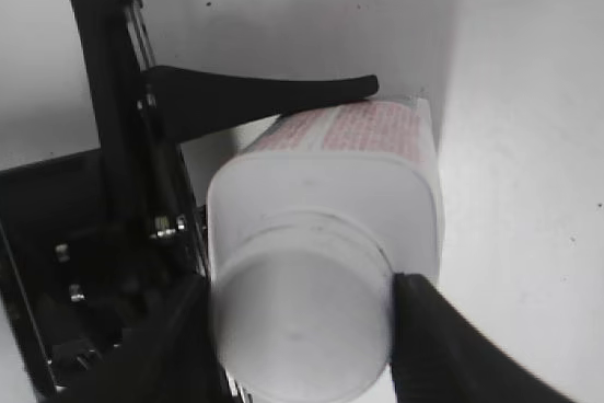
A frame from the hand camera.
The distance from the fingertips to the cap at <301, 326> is 16 mm.
